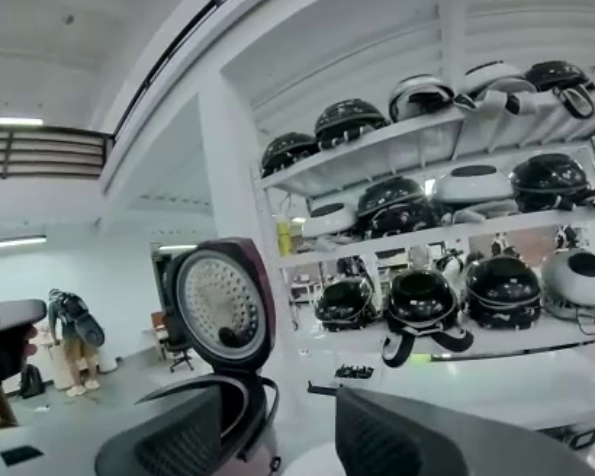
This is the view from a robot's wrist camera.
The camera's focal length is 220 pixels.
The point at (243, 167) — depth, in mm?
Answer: 1169 mm
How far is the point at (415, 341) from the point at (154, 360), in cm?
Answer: 462.2 cm
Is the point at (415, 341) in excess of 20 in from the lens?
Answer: yes
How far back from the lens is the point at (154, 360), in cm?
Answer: 333.9 cm
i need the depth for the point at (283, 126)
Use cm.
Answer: 239.8 cm
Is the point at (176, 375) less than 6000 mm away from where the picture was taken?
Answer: yes
